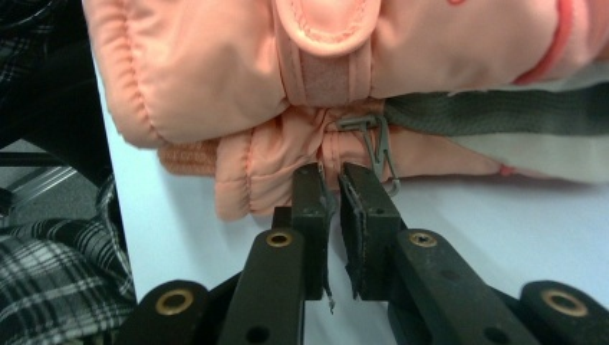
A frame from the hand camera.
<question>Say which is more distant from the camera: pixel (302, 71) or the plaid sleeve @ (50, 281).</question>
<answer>The plaid sleeve @ (50, 281)</answer>
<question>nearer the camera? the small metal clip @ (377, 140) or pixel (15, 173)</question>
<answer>The small metal clip @ (377, 140)</answer>
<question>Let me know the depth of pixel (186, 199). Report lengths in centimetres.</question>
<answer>15.2cm</answer>
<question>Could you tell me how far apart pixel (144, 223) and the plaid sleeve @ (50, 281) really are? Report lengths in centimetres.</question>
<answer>14.7cm</answer>
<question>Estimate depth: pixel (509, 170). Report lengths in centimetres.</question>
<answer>10.6cm</answer>
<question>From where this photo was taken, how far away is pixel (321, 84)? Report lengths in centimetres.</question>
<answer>10.0cm</answer>
